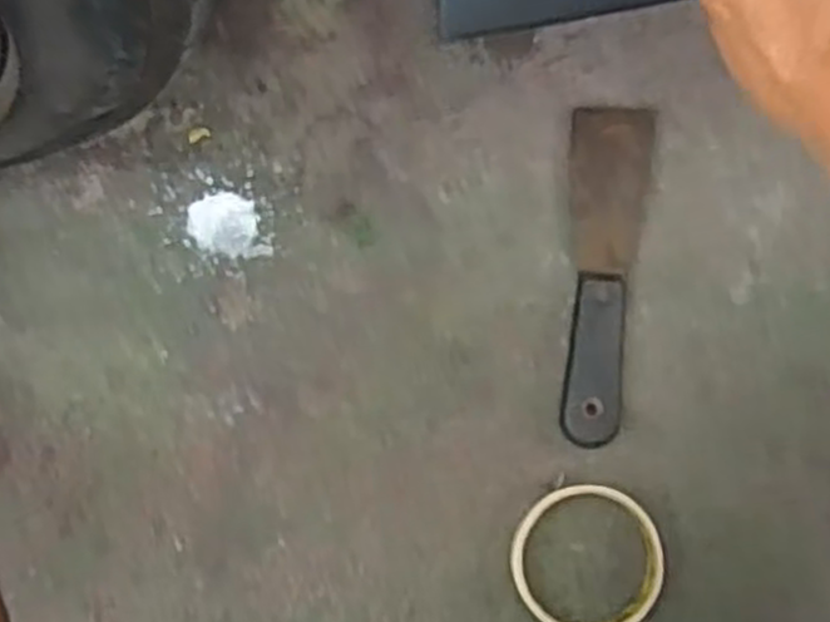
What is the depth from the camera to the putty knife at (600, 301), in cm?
56.3
